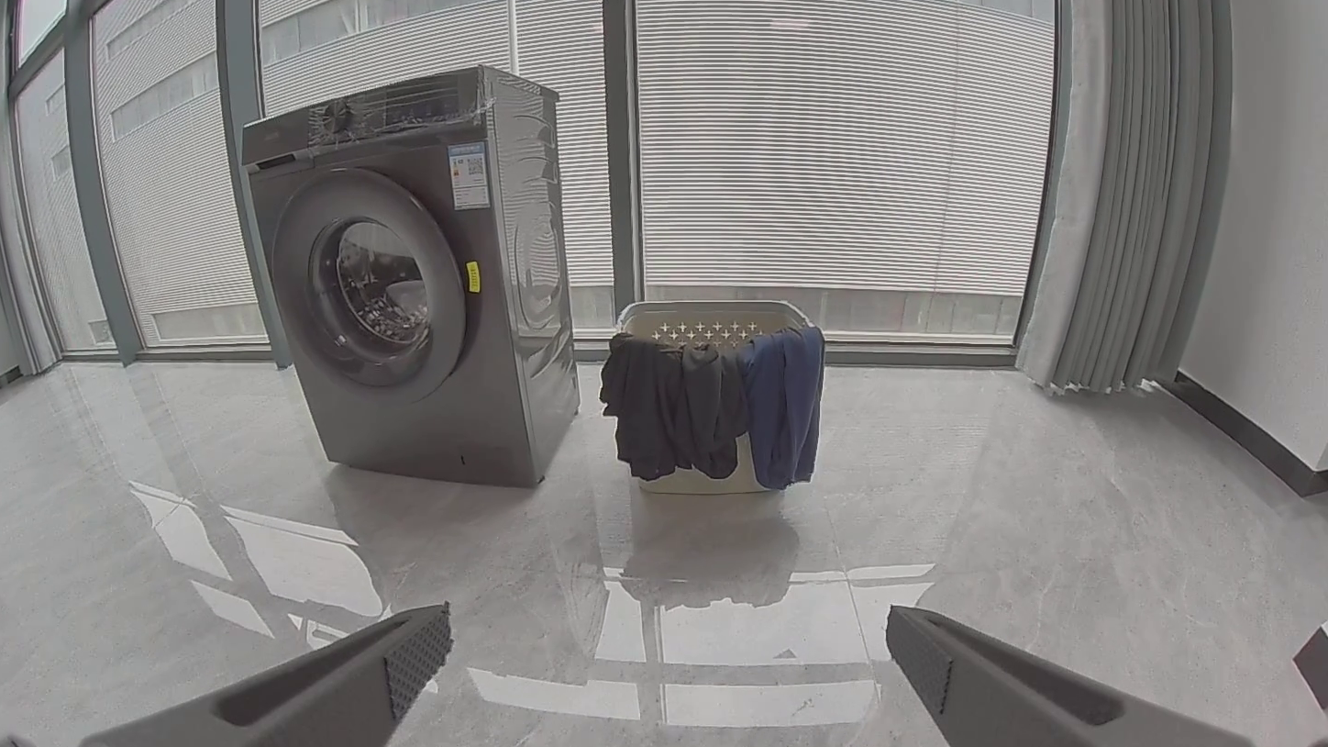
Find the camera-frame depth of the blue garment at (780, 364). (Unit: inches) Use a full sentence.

The camera sees the blue garment at (780, 364) at a depth of 32.1 inches.

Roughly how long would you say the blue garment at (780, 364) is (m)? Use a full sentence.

The overall length of the blue garment at (780, 364) works out to 0.274 metres.

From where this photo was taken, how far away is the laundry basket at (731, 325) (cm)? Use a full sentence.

In this image, the depth of the laundry basket at (731, 325) is roughly 107.4 centimetres.

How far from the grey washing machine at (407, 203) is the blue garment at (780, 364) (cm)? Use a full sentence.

The direct distance between the blue garment at (780, 364) and the grey washing machine at (407, 203) works out to 69.4 centimetres.

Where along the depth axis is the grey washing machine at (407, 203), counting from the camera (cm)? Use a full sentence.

From the lens, the grey washing machine at (407, 203) is about 72.2 centimetres away.

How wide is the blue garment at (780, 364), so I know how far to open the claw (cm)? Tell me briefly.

Edge to edge, the blue garment at (780, 364) spans 13.0 centimetres.

